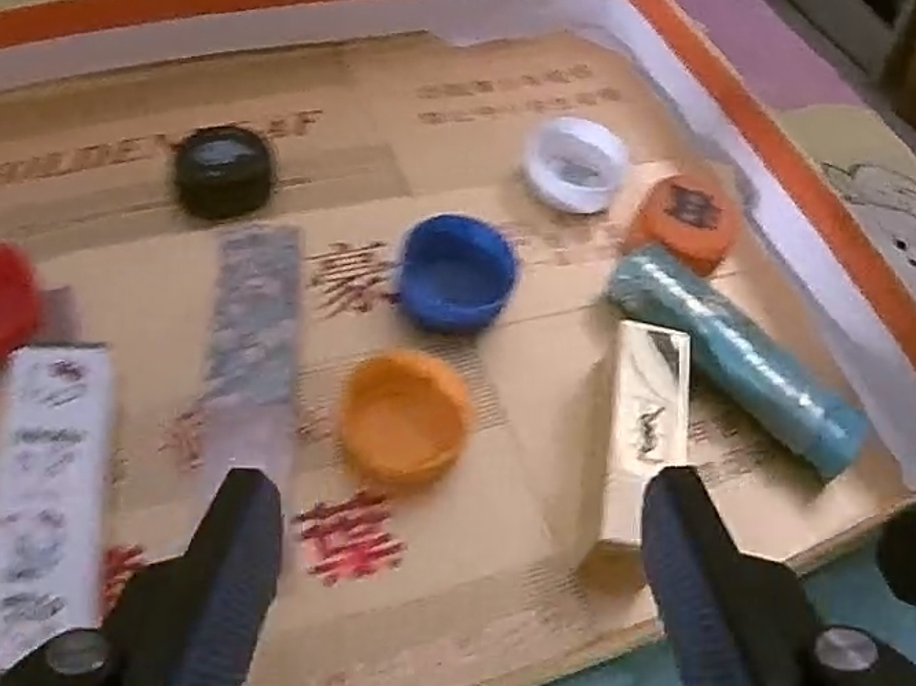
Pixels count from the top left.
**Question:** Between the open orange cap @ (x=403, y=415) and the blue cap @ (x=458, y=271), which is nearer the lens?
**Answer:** the open orange cap

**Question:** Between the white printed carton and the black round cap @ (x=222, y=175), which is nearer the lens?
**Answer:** the white printed carton

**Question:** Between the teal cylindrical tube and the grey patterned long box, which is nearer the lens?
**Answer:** the grey patterned long box

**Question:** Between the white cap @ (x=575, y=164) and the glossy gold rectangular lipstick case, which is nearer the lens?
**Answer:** the glossy gold rectangular lipstick case

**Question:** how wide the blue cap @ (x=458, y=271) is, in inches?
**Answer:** 1.2 inches

